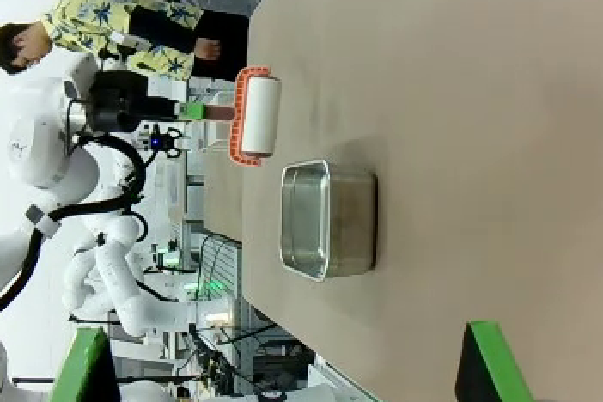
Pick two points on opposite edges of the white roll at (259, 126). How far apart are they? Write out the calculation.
Physical size ≈ 10.2 cm
Edges: (257, 154), (264, 77)
Size in pixels = √((264 − 257)² + (154 − 77)²) = 77 px
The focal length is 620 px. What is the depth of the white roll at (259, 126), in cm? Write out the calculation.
Distance from the camera = focal length × physical size ÷ size in pixels = 620 × 10.2 ÷ 77 = 82.1 cm
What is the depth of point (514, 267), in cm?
41.2
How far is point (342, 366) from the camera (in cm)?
70.7
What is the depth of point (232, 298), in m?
2.294
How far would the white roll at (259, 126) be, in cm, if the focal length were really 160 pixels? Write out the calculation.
Distance from the camera = focal length × physical size ÷ size in pixels = 160 × 10.2 ÷ 77 = 21.2 cm
